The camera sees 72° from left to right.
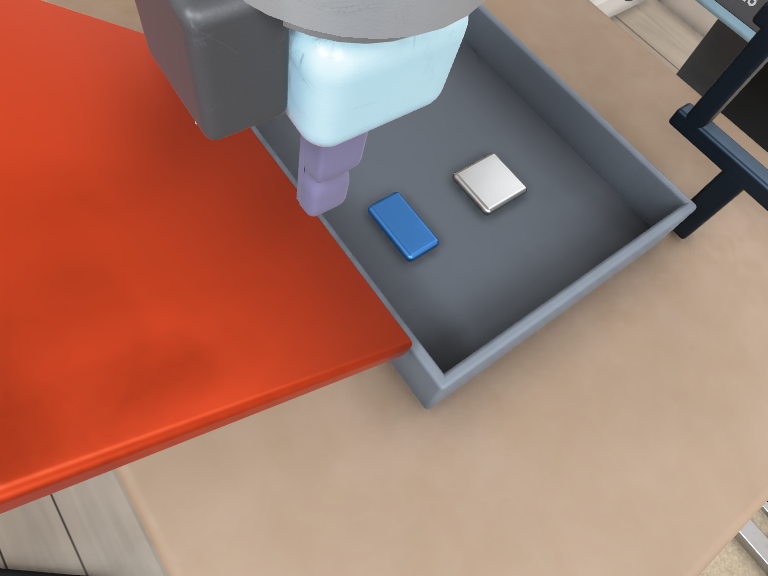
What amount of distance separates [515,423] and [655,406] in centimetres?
10.4

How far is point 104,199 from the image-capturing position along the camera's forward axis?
227 millimetres

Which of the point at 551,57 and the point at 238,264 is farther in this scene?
the point at 551,57

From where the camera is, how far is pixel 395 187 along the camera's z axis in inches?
16.11

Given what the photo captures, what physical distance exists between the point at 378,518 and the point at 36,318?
0.226m

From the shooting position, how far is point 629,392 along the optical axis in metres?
0.372

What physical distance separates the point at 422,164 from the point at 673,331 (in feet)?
0.757

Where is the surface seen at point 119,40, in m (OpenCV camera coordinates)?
(-0.166, -0.155, 0.329)

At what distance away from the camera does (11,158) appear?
21.0 centimetres

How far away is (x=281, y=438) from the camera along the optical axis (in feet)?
1.096

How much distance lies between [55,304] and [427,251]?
0.251 m

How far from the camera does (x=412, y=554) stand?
1.027 ft

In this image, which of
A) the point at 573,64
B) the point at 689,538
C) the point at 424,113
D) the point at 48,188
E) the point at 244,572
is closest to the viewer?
the point at 48,188

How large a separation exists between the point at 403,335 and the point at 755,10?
0.547 metres

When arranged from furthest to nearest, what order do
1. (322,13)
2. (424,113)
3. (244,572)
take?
(424,113), (244,572), (322,13)

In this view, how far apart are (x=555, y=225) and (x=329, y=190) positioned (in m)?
0.272

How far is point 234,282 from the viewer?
0.799 feet

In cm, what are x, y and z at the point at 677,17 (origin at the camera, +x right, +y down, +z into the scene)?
(103.7, -95.6, 185.5)

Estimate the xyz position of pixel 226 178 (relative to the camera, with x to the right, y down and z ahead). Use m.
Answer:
(-0.090, -0.062, 0.299)

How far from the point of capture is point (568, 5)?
1.810 ft

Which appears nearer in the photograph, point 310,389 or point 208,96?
point 208,96

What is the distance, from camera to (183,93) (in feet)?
0.384
